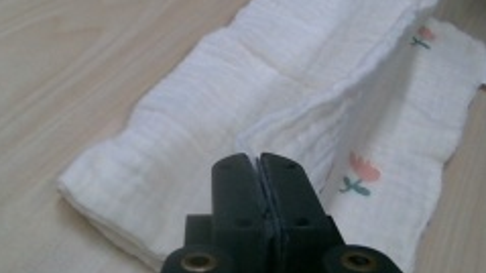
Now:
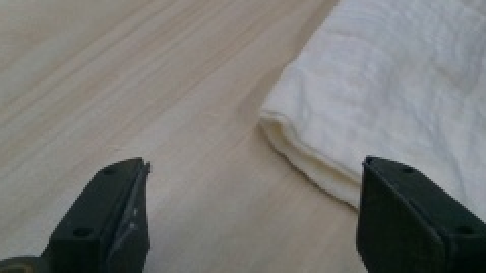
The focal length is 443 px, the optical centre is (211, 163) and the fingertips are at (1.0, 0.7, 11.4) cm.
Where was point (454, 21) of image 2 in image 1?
[266, 89]
